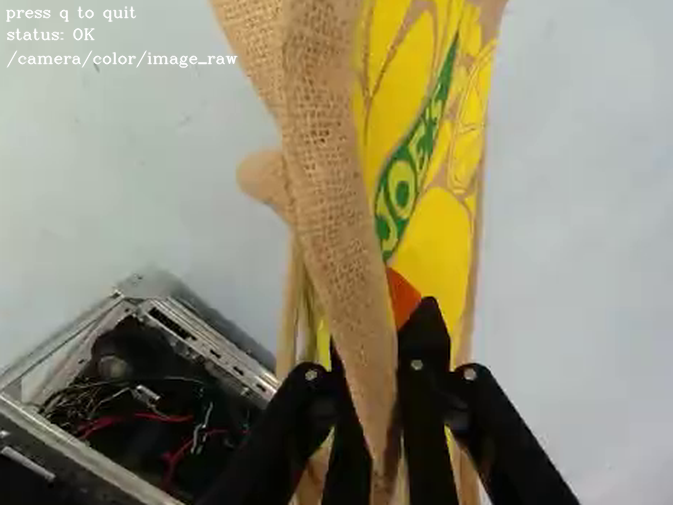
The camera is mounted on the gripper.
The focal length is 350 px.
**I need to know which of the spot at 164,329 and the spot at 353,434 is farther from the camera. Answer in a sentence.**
The spot at 164,329 sits farther back.

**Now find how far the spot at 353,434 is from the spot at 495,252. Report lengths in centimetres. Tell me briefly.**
Somewhere around 57.4 cm.

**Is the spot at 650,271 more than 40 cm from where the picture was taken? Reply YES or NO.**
YES

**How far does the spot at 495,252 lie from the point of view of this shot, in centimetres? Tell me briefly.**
60.2 cm, roughly.

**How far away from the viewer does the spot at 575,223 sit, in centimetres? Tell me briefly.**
Around 56.1 cm.

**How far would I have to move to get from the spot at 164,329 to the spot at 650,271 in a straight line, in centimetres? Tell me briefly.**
Approximately 87.3 cm.

